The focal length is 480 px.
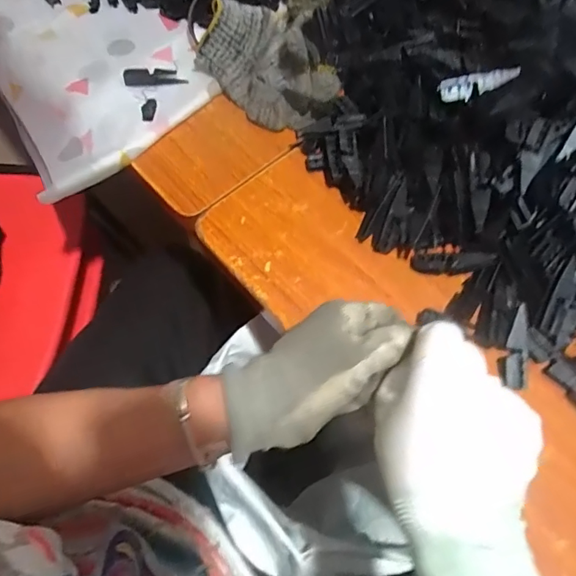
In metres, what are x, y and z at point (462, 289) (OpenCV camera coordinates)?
(0.152, 0.000, 0.415)

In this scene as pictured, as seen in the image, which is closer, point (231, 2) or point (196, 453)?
point (196, 453)

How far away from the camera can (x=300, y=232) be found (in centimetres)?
43.8

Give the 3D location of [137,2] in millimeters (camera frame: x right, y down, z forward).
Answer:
(-183, -346, 552)

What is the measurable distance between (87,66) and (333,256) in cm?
34.3

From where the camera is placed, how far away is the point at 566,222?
0.382m

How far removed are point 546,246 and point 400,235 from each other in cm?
11.8

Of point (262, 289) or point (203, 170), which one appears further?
point (203, 170)

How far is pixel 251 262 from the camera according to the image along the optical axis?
0.423 m

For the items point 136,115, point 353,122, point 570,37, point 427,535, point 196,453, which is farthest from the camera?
point 136,115

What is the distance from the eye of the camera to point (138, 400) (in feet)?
1.000

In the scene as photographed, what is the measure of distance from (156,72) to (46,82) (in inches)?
4.68

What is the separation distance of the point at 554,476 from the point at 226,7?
50.7 centimetres

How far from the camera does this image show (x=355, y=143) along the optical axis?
44.2 centimetres

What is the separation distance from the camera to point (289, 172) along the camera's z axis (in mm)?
465

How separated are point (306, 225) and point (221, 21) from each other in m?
0.229

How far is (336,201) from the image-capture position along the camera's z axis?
452 mm

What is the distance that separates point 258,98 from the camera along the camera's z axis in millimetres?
467

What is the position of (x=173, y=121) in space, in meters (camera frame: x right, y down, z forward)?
(-0.117, -0.171, 0.476)

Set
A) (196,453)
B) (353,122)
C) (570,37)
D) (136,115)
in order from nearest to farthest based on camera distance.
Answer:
1. (196,453)
2. (570,37)
3. (353,122)
4. (136,115)

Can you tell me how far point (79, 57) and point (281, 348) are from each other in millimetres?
421

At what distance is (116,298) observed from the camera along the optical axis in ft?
2.111

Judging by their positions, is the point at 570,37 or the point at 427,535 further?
the point at 570,37
